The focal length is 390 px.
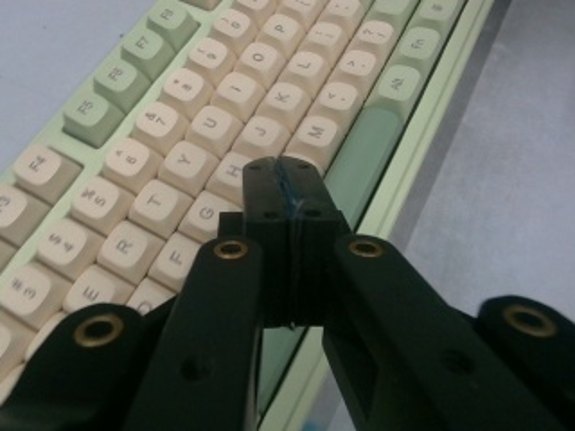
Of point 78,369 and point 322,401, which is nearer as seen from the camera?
point 78,369

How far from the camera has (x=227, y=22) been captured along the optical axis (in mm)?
167

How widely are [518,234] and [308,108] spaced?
0.097 metres

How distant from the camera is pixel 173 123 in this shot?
0.147 m

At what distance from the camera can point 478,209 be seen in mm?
166

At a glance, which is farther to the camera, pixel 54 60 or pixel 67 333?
pixel 54 60

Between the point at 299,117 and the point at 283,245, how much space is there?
0.082 m

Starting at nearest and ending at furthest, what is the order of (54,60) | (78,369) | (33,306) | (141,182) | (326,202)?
(78,369), (326,202), (33,306), (141,182), (54,60)

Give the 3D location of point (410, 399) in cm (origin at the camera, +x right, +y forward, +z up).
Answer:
(1.6, 5.4, -2.5)

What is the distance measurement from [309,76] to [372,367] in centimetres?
12.1

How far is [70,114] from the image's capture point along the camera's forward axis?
0.143 metres

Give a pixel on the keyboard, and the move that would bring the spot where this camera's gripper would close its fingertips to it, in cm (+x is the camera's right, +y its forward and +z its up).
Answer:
[144,162], offset (-4.8, 3.2, 1.5)

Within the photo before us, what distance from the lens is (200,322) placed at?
0.194 ft

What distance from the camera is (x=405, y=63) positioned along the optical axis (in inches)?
6.51

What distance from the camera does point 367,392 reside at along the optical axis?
70 millimetres

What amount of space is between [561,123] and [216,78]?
0.503 feet

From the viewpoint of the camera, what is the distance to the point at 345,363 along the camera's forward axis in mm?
77

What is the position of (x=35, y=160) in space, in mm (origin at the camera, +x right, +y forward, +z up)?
(-93, 135, 20)
